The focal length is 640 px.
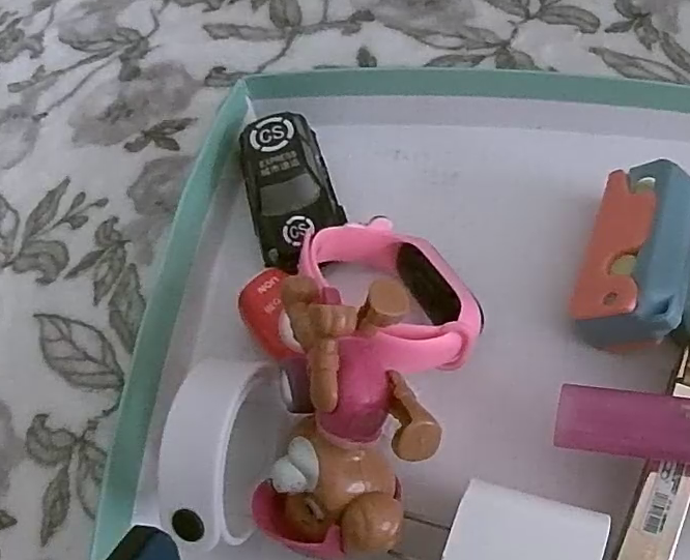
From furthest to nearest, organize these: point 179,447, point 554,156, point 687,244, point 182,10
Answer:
point 182,10, point 554,156, point 687,244, point 179,447

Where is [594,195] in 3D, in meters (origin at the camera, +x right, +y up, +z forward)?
(0.097, 0.035, 0.237)

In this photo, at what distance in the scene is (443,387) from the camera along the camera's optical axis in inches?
8.04

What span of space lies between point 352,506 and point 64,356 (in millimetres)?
147

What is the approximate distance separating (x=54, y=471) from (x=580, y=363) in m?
0.193

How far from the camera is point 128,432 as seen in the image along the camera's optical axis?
19.0 cm

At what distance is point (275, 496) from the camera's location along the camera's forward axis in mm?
162

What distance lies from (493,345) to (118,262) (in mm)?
158

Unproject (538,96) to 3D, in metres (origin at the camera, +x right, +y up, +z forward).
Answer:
(0.077, 0.077, 0.247)

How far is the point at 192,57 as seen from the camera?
0.326 meters

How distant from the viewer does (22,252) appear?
275 mm

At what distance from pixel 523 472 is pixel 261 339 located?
93 millimetres

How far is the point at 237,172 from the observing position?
264 mm

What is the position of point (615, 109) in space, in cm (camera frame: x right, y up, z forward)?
(11.0, 7.4, 24.4)

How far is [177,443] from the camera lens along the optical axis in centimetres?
16.0

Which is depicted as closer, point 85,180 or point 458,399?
point 458,399

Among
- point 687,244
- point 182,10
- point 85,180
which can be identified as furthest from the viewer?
point 182,10

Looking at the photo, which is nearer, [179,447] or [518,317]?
[179,447]

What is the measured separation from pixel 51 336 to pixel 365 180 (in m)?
0.145

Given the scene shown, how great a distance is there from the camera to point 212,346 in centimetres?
22.7

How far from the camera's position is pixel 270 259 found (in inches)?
8.98

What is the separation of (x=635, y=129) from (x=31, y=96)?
330 millimetres
